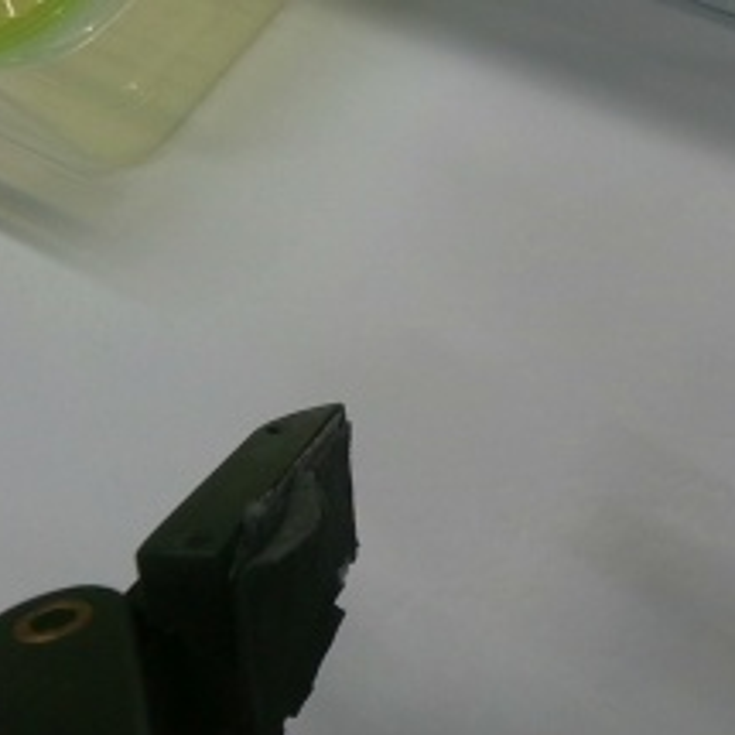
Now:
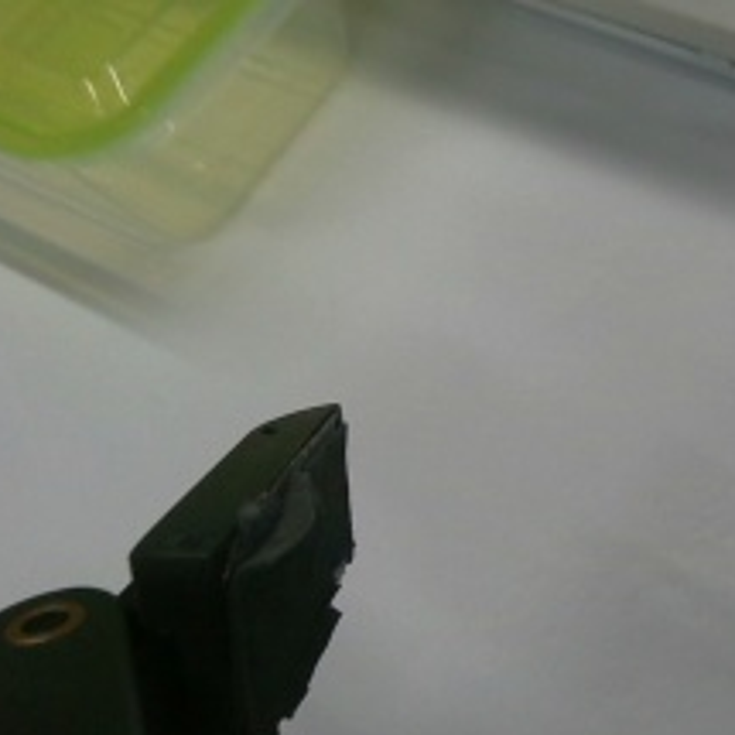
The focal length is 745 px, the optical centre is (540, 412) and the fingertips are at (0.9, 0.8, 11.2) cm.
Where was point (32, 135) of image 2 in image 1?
out of view
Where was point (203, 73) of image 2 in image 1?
out of view
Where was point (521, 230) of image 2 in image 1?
[493, 168]
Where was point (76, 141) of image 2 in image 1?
out of view
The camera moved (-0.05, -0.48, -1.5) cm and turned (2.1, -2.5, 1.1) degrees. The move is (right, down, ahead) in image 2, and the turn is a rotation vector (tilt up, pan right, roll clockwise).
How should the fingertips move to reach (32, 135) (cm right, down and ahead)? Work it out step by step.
Same point in image 1: out of view, so can't triangulate
Depth ≈ 16.3 cm
Right of the camera ≈ -11.3 cm
Down from the camera ≈ -6.1 cm
Offset = (right, down, depth) - fingertips = (-11.3, -6.1, 16.3) - (0.9, 0.8, 11.2) = (-12.2, -6.9, 5.1) cm
Between the fingers? no
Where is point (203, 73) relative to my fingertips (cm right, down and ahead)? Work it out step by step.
Same point in image 1: out of view, so can't triangulate
Depth ≈ 16.9 cm
Right of the camera = (x - centre x) × depth / focal length = (203 - 540) × 16.9 / 745 = -7.6 cm
Down from the camera = (y - centre y) × depth / focal length = (73 - 412) × 16.9 / 745 = -7.7 cm
Offset = (right, down, depth) - fingertips = (-7.6, -7.7, 16.9) - (0.9, 0.8, 11.2) = (-8.5, -8.5, 5.7) cm
Between the fingers? no
